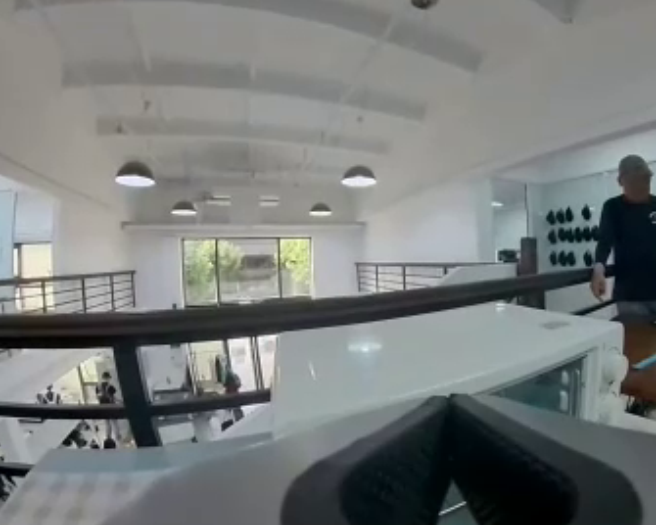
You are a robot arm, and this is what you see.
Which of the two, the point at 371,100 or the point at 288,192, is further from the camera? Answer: The point at 288,192
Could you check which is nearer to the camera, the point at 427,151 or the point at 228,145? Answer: The point at 427,151
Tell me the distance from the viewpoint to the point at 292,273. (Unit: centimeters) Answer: 632 centimetres
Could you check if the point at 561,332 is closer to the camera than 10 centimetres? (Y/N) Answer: N
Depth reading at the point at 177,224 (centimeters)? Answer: 626 centimetres
